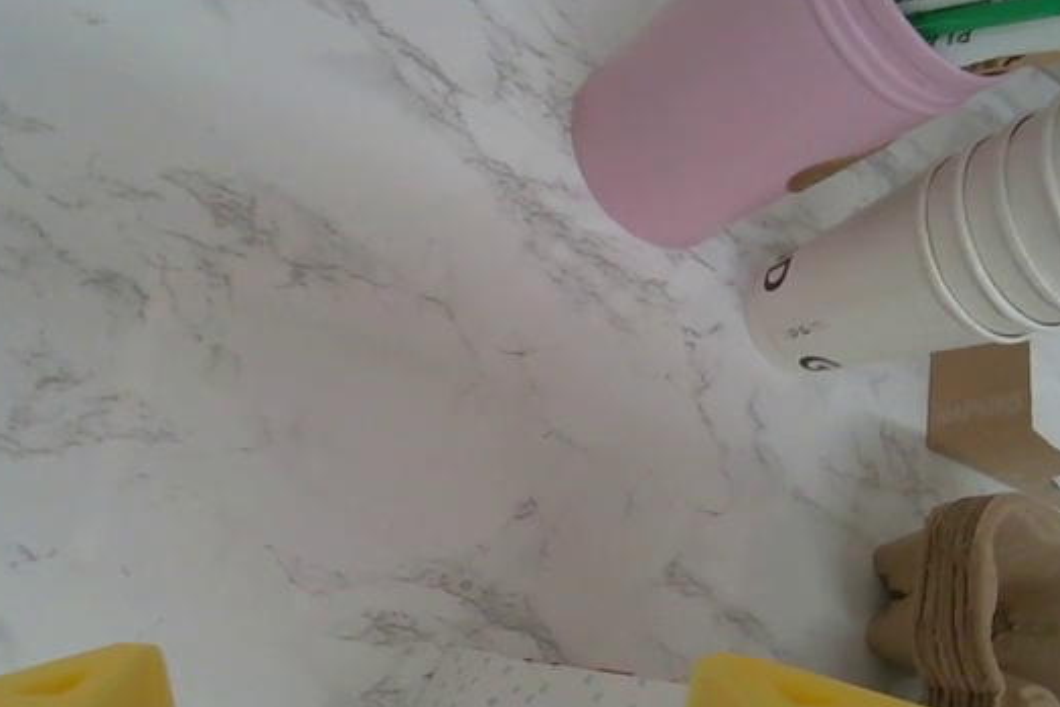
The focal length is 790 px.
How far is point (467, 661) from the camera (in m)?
0.30
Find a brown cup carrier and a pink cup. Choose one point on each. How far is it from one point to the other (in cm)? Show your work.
Brown cup carrier: at (977, 618), depth ≈ 35.2 cm
Pink cup: at (783, 67), depth ≈ 29.5 cm
Offset across the image ≈ 24.8 cm
Depth offset = 35.2 − 29.5 = 5.7 cm
Straight-line distance = √(offset across the image² + depth offset²) = √(24.8² + 5.7²) = 25.4 cm
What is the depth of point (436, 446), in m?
0.34
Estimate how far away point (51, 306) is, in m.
0.28
